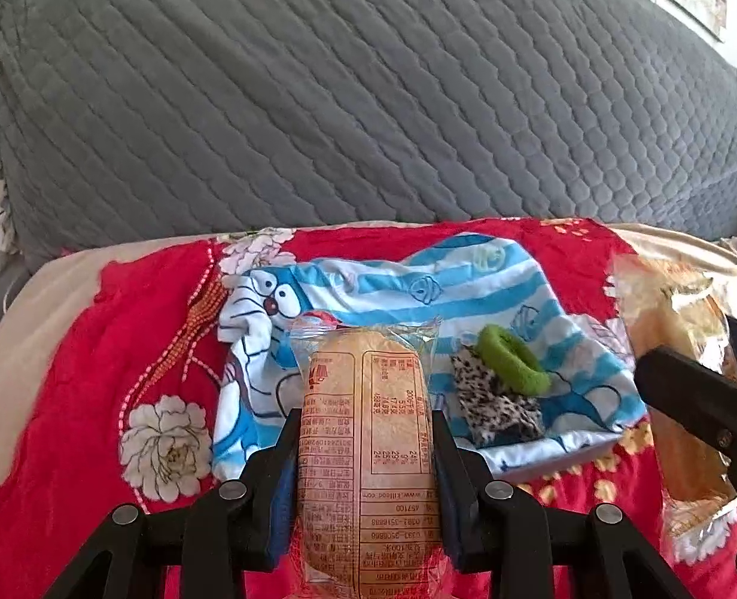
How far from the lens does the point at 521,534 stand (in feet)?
0.195

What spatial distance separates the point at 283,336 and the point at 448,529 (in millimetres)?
253

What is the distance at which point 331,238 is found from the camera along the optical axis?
0.492 m

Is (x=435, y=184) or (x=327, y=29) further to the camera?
(x=435, y=184)

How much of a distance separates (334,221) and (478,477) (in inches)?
21.23

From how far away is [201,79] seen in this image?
1.427 ft

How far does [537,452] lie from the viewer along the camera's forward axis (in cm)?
22.1

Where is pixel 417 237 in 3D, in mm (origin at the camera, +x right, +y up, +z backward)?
(66, 83, -492)

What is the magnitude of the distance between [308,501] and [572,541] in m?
0.064

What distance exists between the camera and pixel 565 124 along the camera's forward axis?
55.7cm

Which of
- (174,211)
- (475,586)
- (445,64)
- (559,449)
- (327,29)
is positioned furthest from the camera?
(174,211)

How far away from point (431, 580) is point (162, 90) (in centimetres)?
61.7

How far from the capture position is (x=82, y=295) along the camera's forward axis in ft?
1.308

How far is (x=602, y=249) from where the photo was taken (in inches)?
18.36

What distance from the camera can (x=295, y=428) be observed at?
0.100m

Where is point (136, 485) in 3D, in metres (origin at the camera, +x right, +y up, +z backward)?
(-0.185, -0.143, -0.222)

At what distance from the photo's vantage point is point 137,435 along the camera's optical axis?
250mm

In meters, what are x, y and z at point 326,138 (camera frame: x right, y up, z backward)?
(-0.063, 0.242, -0.517)

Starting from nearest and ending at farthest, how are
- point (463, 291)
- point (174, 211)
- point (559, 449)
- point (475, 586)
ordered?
point (475, 586)
point (559, 449)
point (463, 291)
point (174, 211)

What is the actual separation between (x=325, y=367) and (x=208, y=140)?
51.2cm

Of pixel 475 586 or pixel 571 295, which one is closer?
pixel 475 586

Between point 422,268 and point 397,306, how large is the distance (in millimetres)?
47

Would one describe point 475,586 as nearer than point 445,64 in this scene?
Yes
